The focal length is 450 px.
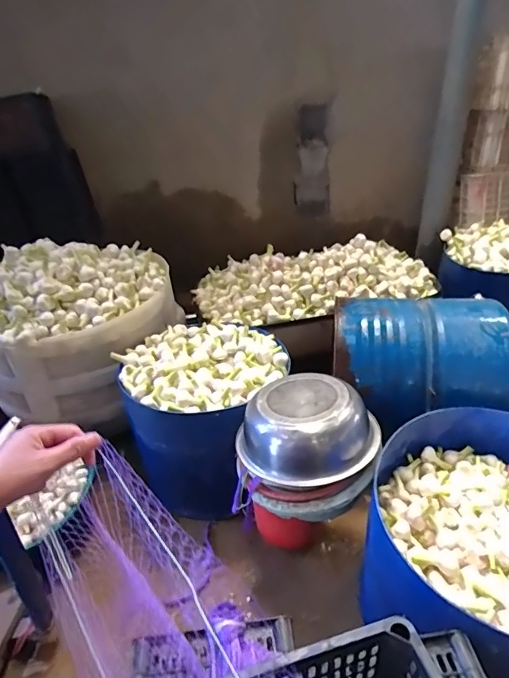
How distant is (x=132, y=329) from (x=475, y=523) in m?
1.343

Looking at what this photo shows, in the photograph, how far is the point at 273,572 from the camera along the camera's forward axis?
1438mm

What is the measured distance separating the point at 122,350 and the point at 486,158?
2077 millimetres

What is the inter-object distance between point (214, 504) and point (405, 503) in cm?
67.1

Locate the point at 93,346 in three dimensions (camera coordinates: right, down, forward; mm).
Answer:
(-628, 29, 1734)

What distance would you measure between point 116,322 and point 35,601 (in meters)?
0.973

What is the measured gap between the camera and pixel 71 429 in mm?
439

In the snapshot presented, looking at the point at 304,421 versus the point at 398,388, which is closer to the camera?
the point at 304,421

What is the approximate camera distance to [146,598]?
4.480 feet

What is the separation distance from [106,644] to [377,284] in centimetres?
174.9

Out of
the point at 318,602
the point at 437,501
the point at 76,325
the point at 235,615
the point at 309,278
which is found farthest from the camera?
the point at 309,278

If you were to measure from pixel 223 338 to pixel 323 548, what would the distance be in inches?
32.33

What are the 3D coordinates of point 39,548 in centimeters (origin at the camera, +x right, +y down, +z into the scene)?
(-65.9, 64.2, 136.5)

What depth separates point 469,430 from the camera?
127.3cm

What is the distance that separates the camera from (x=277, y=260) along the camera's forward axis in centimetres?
234.0

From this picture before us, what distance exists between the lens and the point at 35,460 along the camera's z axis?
396mm

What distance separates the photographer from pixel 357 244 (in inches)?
91.35

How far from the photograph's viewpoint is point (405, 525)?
109.1 centimetres

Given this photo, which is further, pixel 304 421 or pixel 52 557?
pixel 52 557

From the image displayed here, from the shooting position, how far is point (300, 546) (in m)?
1.451

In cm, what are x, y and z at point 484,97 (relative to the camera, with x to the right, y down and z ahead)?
(115.3, -121.0, 223.3)

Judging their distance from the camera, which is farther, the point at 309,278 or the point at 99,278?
the point at 309,278

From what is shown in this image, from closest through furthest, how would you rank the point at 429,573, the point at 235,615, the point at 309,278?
1. the point at 235,615
2. the point at 429,573
3. the point at 309,278
